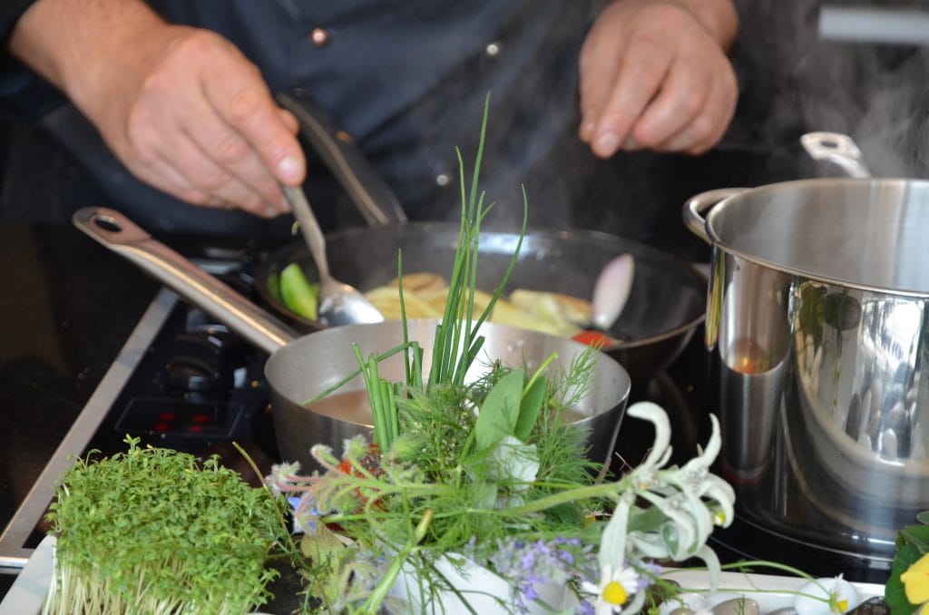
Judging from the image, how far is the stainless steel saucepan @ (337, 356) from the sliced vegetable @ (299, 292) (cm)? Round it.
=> 17 centimeters
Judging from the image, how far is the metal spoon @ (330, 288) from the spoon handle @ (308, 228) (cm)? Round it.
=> 4 centimeters
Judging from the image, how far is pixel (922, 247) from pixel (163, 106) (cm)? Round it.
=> 48 centimeters
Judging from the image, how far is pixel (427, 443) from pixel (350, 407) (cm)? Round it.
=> 18 centimeters
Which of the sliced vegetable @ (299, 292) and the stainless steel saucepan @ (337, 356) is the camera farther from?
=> The sliced vegetable
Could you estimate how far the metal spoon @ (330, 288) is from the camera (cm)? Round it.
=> 100 centimeters
